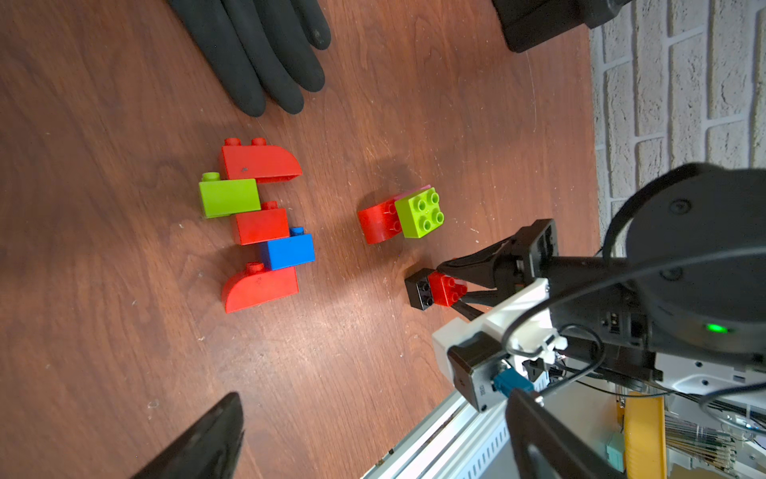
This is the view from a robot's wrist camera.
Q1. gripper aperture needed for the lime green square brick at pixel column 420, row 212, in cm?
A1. Probably around 3.6 cm.

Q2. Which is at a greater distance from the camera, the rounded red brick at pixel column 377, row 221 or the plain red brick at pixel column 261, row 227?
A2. Probably the rounded red brick.

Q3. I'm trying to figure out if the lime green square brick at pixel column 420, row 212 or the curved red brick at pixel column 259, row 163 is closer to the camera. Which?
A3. That's the curved red brick.

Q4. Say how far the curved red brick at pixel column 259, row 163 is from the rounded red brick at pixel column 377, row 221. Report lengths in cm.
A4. 11.0 cm

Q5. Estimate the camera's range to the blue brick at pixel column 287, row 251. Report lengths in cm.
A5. Estimated at 18.7 cm.

